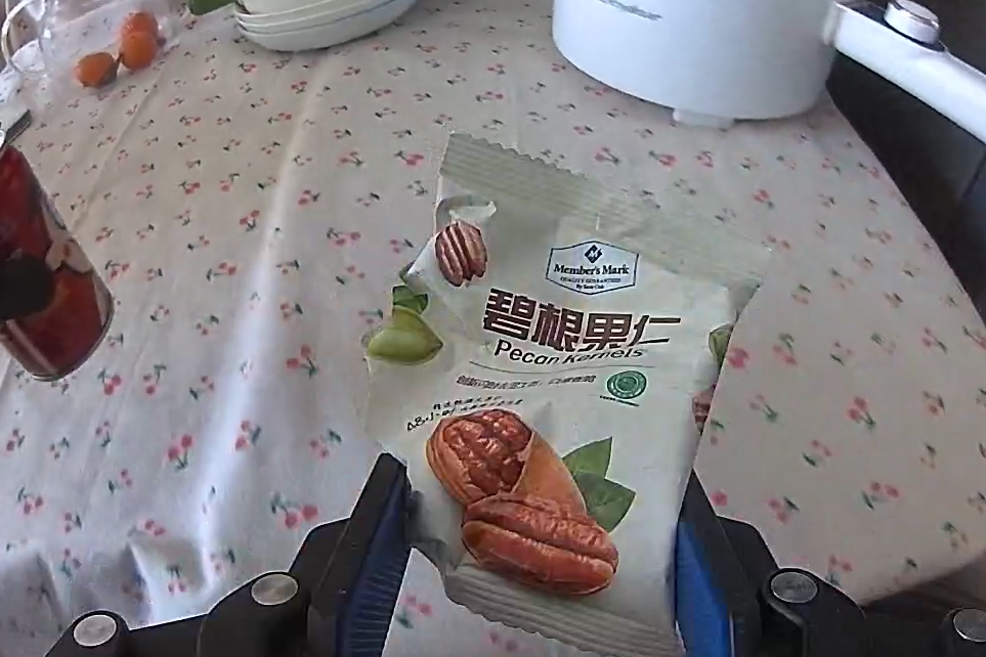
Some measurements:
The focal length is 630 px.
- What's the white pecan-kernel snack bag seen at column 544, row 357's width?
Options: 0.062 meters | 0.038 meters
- 0.062 meters
